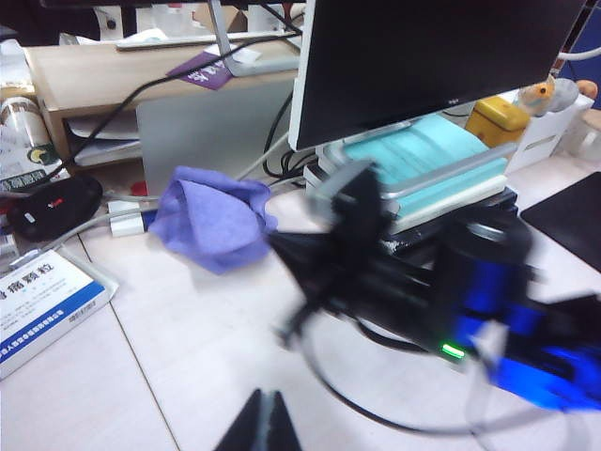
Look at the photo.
[request] What depth would a depth sensor at the camera report for pixel [485, 393]?
1. 1023 millimetres
2. 474 millimetres
[reply] 2.
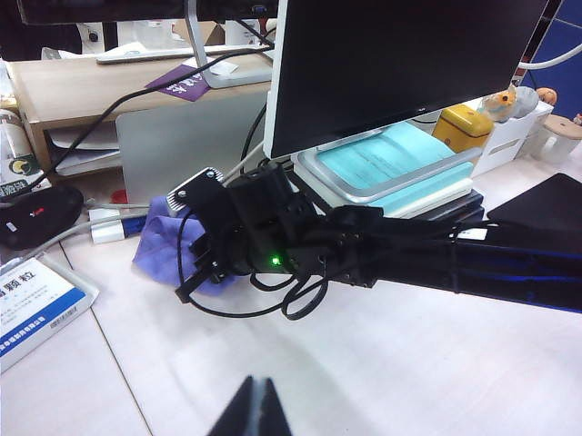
[request] What depth would a depth sensor at the camera report for pixel [452, 237]?
1. 328 millimetres
2. 1148 millimetres
3. 613 millimetres
4. 2149 millimetres
[reply] 1.
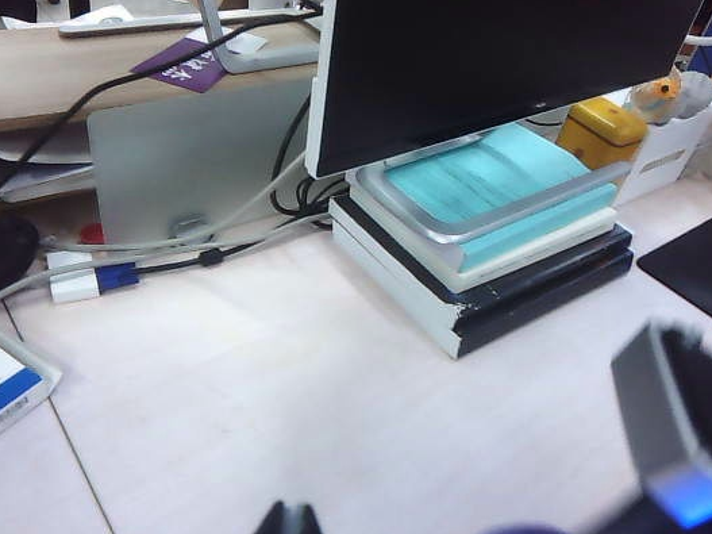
[request] What depth would a depth sensor at the camera report for pixel [174, 260]?
1. 909 millimetres
2. 625 millimetres
[reply] 2.
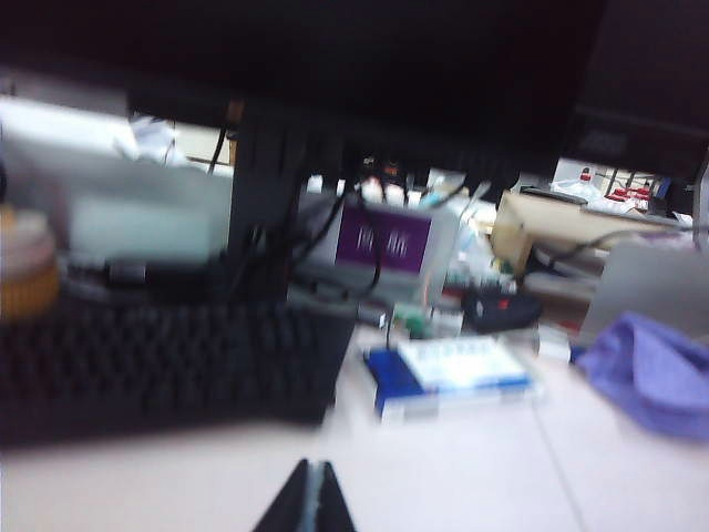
[request] What depth would a depth sensor at the camera report for pixel [166, 30]?
1. 109 millimetres
2. 377 millimetres
3. 249 millimetres
4. 165 millimetres
[reply] 2.
